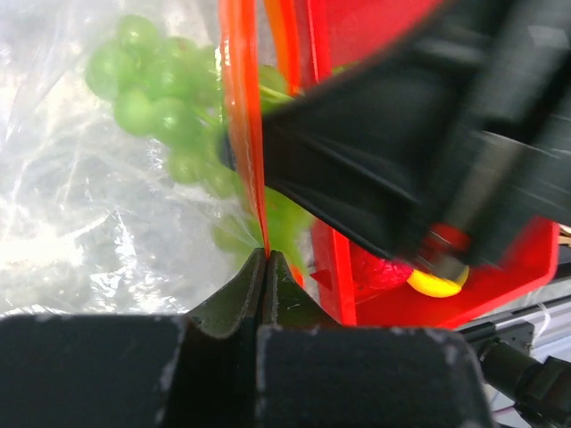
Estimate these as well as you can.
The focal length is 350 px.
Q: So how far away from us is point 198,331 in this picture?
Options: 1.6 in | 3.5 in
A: 1.6 in
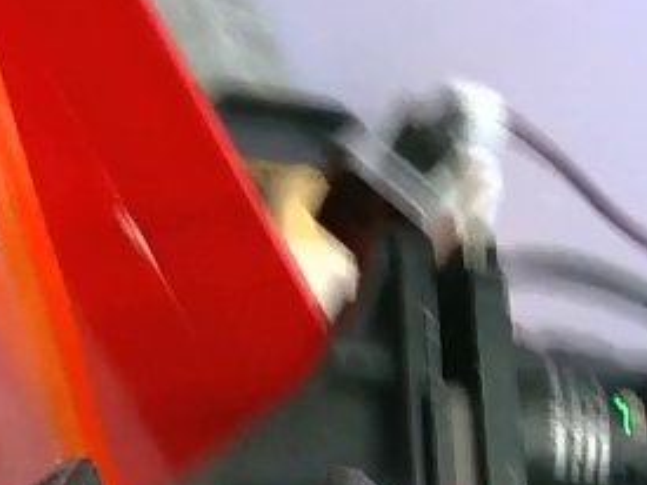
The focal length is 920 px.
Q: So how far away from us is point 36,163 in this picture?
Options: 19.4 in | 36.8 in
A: 19.4 in
